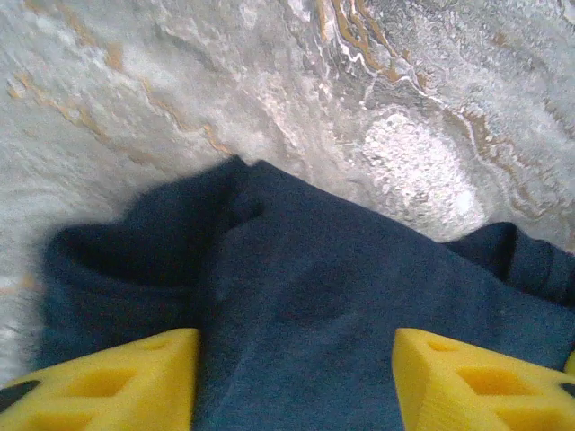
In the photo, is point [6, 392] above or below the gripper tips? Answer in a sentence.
Point [6, 392] appears below the gripper tips in the photo.
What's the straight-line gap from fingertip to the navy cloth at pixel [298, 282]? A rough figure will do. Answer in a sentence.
The distance separating the navy cloth from the fingertips is 1 inch.
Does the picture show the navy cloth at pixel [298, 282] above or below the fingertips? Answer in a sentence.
In the picture, the navy cloth at pixel [298, 282] is above the fingertips.
